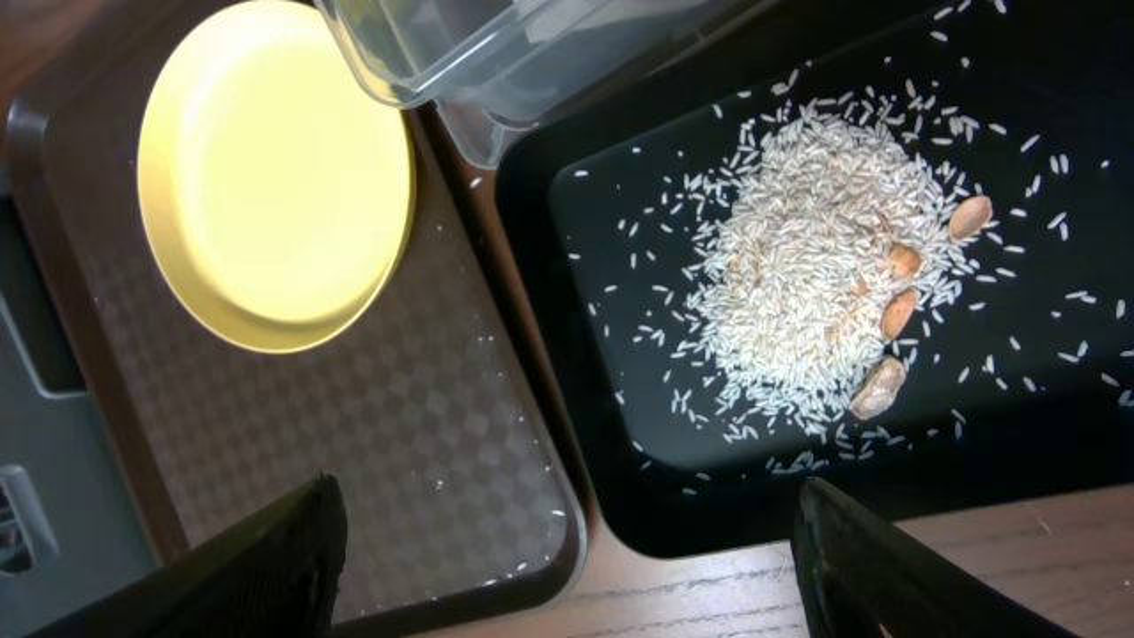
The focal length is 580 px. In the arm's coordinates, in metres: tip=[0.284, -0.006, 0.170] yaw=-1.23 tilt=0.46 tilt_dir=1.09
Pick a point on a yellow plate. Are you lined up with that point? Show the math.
Yellow plate: pixel (277, 153)
Where the gripper would land: (687, 358)
Gap right in the image ≈ -0.229 m
Gap up in the image ≈ 0.103 m
Image right, in the arm's axes = (cos(yaw), sin(yaw)) = (cos(-1.23), sin(-1.23)) = (0.334, -0.942)
Image up, in the arm's axes = (-sin(yaw), cos(yaw)) = (0.942, 0.334)
Move = gap right * image right + gap up * image up = -0.229 * (0.334, -0.942) + 0.103 * (0.942, 0.334) = (0.021, 0.250) m
Goal = tip + move = (0.284, -0.006) + (0.021, 0.250) = (0.305, 0.244) m
Distance to move = sqrt(0.021^2 + 0.250^2) = 0.251 m
Lined up (within 0.02 m)? 0.251 >= 0.02, so no
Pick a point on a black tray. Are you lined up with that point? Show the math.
Black tray: pixel (1046, 443)
Where the gripper would land: (687, 358)
Gap right in the image ≈ 0.136 m
Gap up in the image ≈ -0.023 m
Image right, in the arm's axes = (cos(yaw), sin(yaw)) = (cos(-1.23), sin(-1.23)) = (0.334, -0.942)
Image up, in the arm's axes = (-sin(yaw), cos(yaw)) = (0.942, 0.334)
Move = gap right * image right + gap up * image up = 0.136 * (0.334, -0.942) + (-0.023) * (0.942, 0.334) = (0.024, -0.136) m
Goal = tip + move = (0.284, -0.006) + (0.024, -0.136) = (0.308, -0.142) m
Distance to move = sqrt(0.024^2 + (-0.136)^2) = 0.138 m
Lined up (within 0.02 m)? 0.138 >= 0.02, so no
